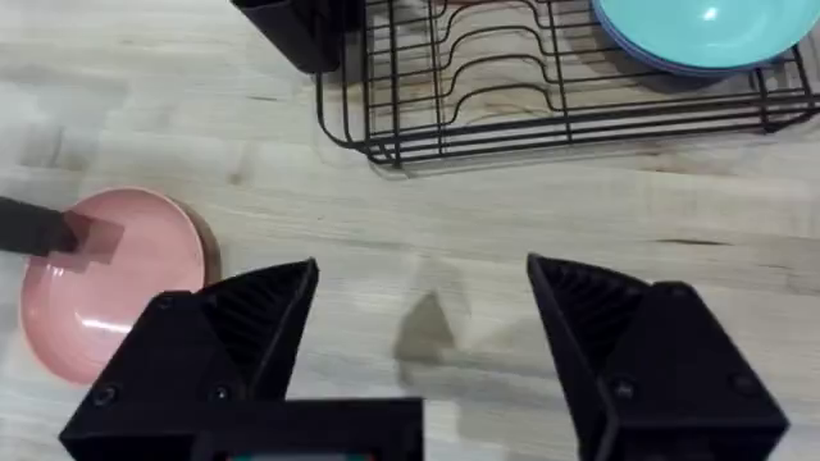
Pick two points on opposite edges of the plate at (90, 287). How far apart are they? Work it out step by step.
Real size ~ 17.5 cm
Edges: (28, 341), (181, 209)
Size in pixels = sqrt((181 - 28)**2 + (341 - 209)**2) = 202 px
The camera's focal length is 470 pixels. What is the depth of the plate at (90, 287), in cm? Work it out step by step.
Distance from the camera = focal length * real size / size in pixels = 470 * 17.5 / 202 = 40.7 cm
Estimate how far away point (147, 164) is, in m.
0.462
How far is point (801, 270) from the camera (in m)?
0.365
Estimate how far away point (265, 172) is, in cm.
44.3
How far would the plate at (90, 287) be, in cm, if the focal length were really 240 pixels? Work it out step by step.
Distance from the camera = focal length * real size / size in pixels = 240 * 17.5 / 202 = 20.8 cm
